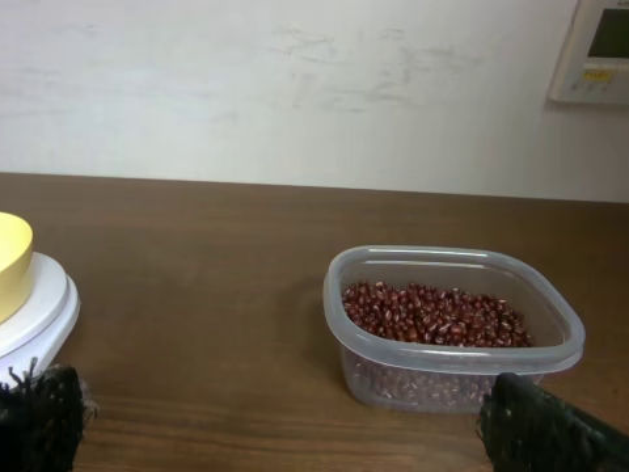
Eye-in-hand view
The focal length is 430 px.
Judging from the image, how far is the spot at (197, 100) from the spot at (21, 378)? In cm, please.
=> It comes to 40.5 centimetres.
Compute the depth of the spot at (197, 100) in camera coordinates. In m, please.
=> About 0.562 metres.
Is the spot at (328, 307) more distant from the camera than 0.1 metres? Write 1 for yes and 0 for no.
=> 1
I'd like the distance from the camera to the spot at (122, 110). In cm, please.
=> Around 56.5 centimetres.
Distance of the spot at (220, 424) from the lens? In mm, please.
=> Around 275 millimetres.
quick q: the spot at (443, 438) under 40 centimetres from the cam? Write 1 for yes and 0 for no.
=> 1
